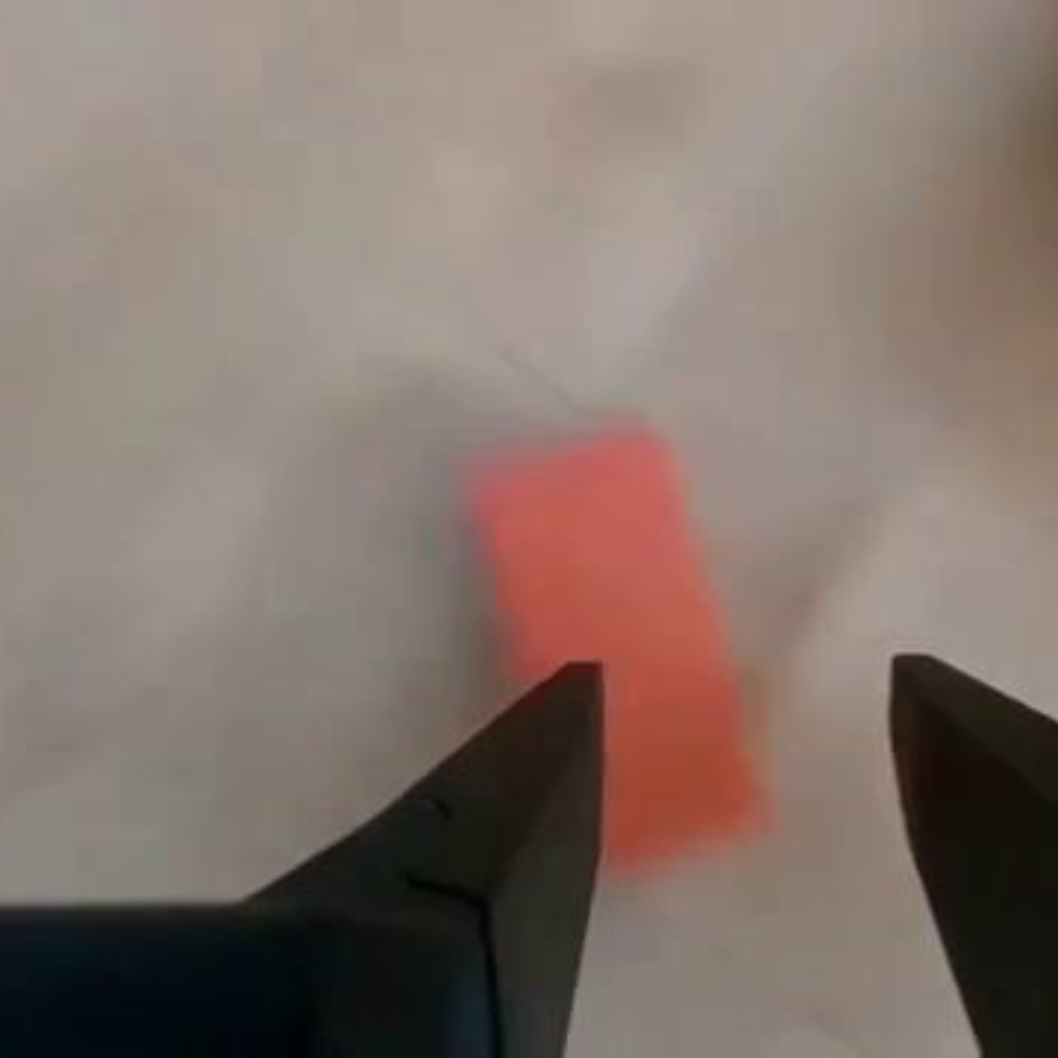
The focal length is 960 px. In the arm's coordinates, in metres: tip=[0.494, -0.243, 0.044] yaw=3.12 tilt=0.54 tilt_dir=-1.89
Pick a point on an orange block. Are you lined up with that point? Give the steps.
Orange block: pixel (601, 589)
Where the gripper would land: (685, 691)
Offset right in the picture ~ -0.012 m
Offset up in the picture ~ 0.015 m
Picture right, in the arm's axes = (cos(yaw), sin(yaw)) = (cos(3.12), sin(3.12)) = (-1.000, 0.022)
Picture up, in the arm's axes = (-sin(yaw), cos(yaw)) = (-0.022, -1.000)
Move = offset right * picture right + offset up * picture up = -0.012 * (-1.000, 0.022) + 0.015 * (-0.022, -1.000) = (0.012, -0.015) m
New position = tip + move = (0.494, -0.243) + (0.012, -0.015) = (0.506, -0.258) m
Length of the move = sqrt(0.012**2 + (-0.015)**2) = 0.019 m
Lined up (within 0.02 m)? 0.019 < 0.02, so yes
